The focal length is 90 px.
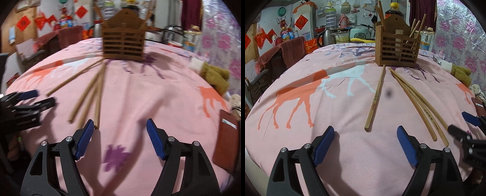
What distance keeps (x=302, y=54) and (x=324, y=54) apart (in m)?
1.698

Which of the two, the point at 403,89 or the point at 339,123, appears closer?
the point at 339,123

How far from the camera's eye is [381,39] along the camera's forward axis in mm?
219

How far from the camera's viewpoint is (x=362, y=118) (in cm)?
13.4

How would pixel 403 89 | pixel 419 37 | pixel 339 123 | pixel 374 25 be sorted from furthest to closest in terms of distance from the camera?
pixel 374 25
pixel 419 37
pixel 403 89
pixel 339 123

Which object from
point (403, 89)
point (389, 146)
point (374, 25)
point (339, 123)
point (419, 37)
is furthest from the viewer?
point (374, 25)

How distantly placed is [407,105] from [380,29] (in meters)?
0.219

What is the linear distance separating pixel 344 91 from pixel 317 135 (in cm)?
9.9

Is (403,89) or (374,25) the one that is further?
(374,25)

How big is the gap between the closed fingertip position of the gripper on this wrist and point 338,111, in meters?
0.049

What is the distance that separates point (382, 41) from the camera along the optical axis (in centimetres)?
22.2

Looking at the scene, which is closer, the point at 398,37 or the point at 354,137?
the point at 354,137

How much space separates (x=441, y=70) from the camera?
305mm

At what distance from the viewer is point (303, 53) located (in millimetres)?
1445

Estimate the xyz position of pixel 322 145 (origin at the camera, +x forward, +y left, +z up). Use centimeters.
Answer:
(7.5, 4.1, -4.1)

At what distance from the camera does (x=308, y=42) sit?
1.388 m

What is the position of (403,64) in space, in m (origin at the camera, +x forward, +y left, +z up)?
(0.280, -0.128, 0.129)

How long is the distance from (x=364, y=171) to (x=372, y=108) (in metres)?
0.095

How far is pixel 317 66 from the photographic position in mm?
285

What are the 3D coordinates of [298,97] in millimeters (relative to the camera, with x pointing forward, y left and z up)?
(165, 150, 12)

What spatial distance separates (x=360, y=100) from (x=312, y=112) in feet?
0.289

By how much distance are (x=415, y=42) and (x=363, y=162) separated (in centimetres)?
34.3

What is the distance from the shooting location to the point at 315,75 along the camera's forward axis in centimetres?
21.4

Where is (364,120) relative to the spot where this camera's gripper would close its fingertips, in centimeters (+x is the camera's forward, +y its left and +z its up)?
(0.0, 0.1, 0.9)

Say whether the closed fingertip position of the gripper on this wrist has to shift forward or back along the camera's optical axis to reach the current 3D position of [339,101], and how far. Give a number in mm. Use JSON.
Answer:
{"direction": "forward", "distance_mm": 28}

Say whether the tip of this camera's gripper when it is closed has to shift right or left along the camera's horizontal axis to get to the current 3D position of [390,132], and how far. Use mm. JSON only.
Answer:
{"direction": "right", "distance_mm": 34}

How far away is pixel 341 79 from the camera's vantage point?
0.699ft
